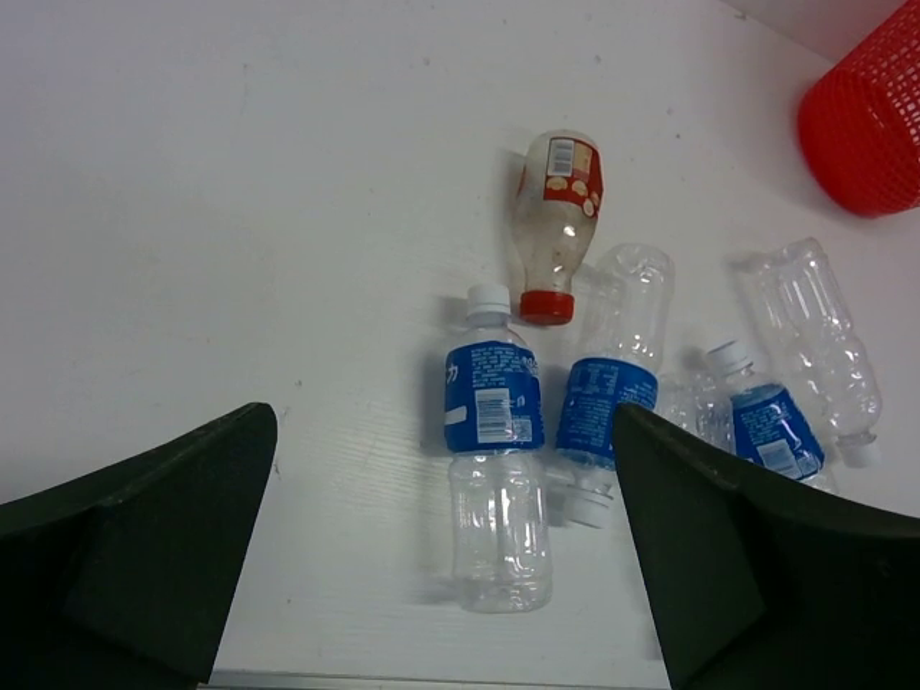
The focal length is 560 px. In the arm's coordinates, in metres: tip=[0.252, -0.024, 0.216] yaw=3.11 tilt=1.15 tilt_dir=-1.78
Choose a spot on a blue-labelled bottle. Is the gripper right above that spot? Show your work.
Blue-labelled bottle: at (618, 365)
Going straight down, the gripper lands at: (325, 457)
Error right in the image ≈ 0.191 m
Error up in the image ≈ 0.063 m
Image right, in the arm's axes = (cos(yaw), sin(yaw)) = (cos(3.11), sin(3.11)) = (-1.000, 0.032)
Image up, in the arm's axes = (-sin(yaw), cos(yaw)) = (-0.032, -1.000)
Move = error right × image right + error up × image up = 0.191 × (-1.000, 0.032) + 0.063 × (-0.032, -1.000) = (-0.193, -0.057) m
New position = tip + move = (0.252, -0.024) + (-0.193, -0.057) = (0.059, -0.081) m
Distance to move = √((-0.193)² + (-0.057)²) = 0.201 m
Lined up (within 0.02 m)? 0.201 ≥ 0.02, so no
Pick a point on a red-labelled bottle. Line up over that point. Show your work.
Red-labelled bottle: at (561, 194)
Going straight down, the gripper lands at: (325, 457)
Error right in the image ≈ 0.154 m
Error up in the image ≈ 0.190 m
Image right, in the arm's axes = (cos(yaw), sin(yaw)) = (cos(3.11), sin(3.11)) = (-1.000, 0.032)
Image up, in the arm's axes = (-sin(yaw), cos(yaw)) = (-0.032, -1.000)
Move = error right × image right + error up × image up = 0.154 × (-1.000, 0.032) + 0.190 × (-0.032, -1.000) = (-0.160, -0.185) m
New position = tip + move = (0.252, -0.024) + (-0.160, -0.185) = (0.092, -0.209) m
Distance to move = √((-0.160)² + (-0.185)²) = 0.245 m
Lined up before moving (within 0.02 m)? 0.245 ≥ 0.02, so no
